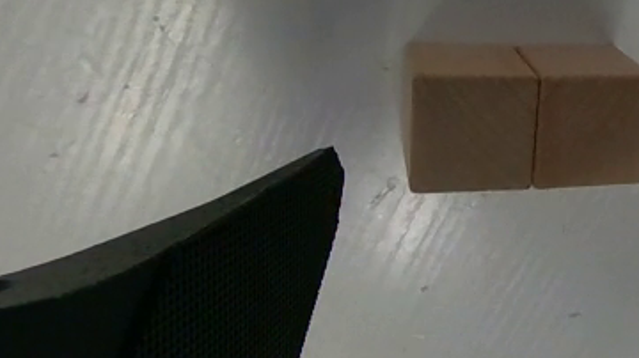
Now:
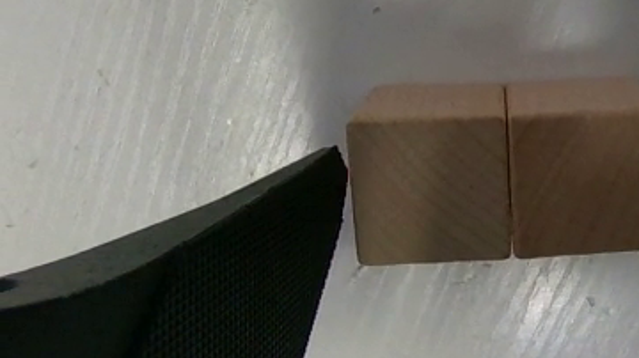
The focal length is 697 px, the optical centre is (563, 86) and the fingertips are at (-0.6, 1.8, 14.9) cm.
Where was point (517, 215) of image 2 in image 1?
[539, 155]
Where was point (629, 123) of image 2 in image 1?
[631, 86]
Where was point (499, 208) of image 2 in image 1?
[526, 150]
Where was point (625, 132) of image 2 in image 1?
[628, 93]
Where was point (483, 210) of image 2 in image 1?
[514, 150]
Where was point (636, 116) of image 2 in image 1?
[637, 81]
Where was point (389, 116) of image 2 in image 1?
[447, 72]
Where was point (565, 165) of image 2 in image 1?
[580, 117]
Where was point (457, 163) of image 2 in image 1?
[497, 113]
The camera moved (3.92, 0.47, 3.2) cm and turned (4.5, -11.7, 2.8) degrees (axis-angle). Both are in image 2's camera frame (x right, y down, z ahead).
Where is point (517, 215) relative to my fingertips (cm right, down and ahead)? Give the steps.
Same point in image 1: (539, 155)
Lens distortion: small
Without the rotation = (539, 155) rotated by (-4.5, 11.7, -2.8) degrees = (688, 210)
Shift in x = 688 - 517 = 171 px
Pixels from centre = 688 - 563 = 125 px
Depth = (focal length * move right - pixels from centre * move ahead) / shift = (697 * 3.92 - 125 * 3.2) / 171 = (2732.24 - 400) / 171 = 2332.24 / 171 = 13.6 cm
Right of the camera = (x - centre x) * depth / focal length = (517 - 563) * 13.6 / 697 = -0.9 cm
Down from the camera = (y - centre y) * depth / focal length = (215 - 86) * 13.6 / 697 = 2.5 cm
From the fingertips = (right, down, depth) - fingertips = (-0.9, 2.5, 13.6) - (-0.6, 1.8, 14.9) = (-0.3, 0.7, -1.3) cm
Is that point where the fingertips would close? yes
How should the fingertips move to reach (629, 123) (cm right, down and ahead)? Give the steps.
Same point in image 1: (631, 86)
Lens distortion: small
Without the rotation = (631, 86) rotated by (-4.5, 11.7, -2.8) degrees = (781, 135)
Shift in x = 781 - 629 = 152 px
Pixels from centre = 781 - 563 = 218 px
Depth = (focal length * move right - pixels from centre * move ahead) / shift = (697 * 3.92 - 218 * 3.2) / 152 = (2732.24 - 697.6) / 152 = 2034.64 / 152 = 13.4 cm
Right of the camera = (x - centre x) * depth / focal length = (629 - 563) * 13.4 / 697 = 1.3 cm
Down from the camera = (y - centre y) * depth / focal length = (123 - 86) * 13.4 / 697 = 0.7 cm
From the fingertips = (right, down, depth) - fingertips = (1.3, 0.7, 13.4) - (-0.6, 1.8, 14.9) = (1.9, -1.1, -1.5) cm
Is that point where the fingertips would close? no
